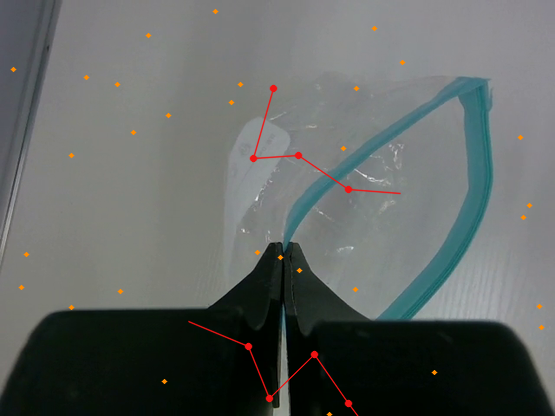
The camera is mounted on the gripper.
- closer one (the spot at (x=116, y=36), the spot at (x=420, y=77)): The spot at (x=420, y=77).
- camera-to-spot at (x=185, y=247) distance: 33.2 cm.
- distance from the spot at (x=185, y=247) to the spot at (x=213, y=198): 5.5 cm.
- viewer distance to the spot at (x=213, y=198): 32.8 cm.
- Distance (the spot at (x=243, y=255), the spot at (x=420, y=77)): 22.7 cm.
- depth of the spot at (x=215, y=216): 32.7 cm.
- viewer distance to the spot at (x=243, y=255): 32.0 cm.
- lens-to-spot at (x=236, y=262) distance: 32.1 cm.
